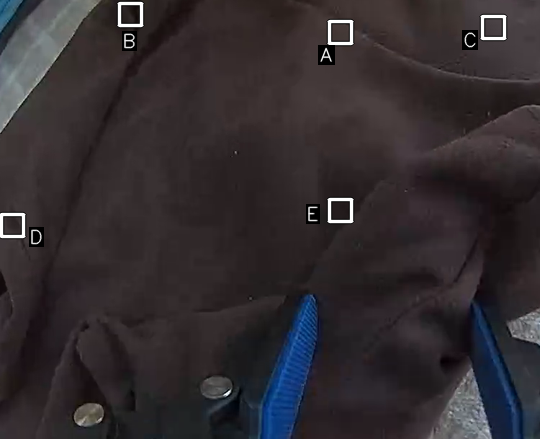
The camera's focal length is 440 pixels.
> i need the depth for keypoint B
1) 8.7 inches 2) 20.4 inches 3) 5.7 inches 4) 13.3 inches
1)
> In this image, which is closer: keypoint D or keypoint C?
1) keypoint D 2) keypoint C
2)
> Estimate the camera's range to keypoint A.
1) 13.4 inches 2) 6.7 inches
2)
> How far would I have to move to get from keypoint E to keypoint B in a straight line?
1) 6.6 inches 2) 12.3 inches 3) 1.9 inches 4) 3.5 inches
1)
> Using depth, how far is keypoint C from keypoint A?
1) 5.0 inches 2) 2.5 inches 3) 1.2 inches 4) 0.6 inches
2)
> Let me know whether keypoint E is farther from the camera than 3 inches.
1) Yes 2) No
1)
